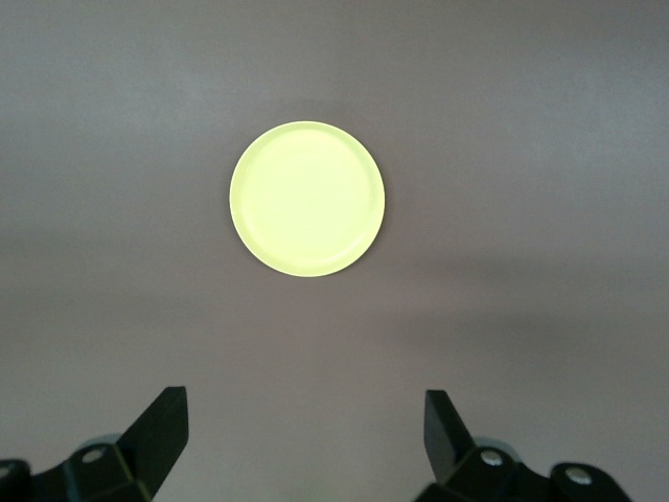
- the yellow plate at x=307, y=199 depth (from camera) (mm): 498
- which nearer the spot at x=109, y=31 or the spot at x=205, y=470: spot at x=109, y=31
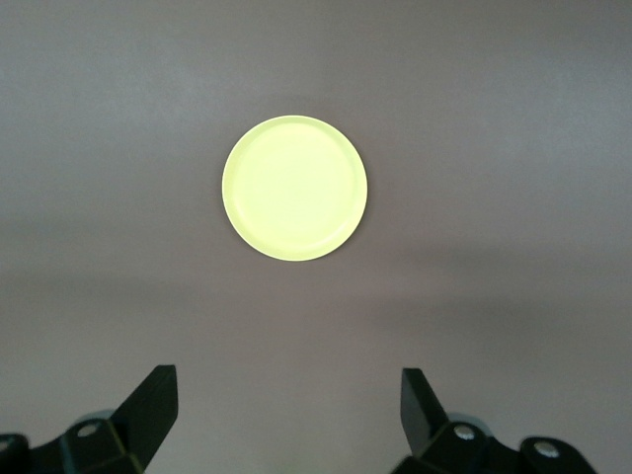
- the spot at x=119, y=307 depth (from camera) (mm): 545
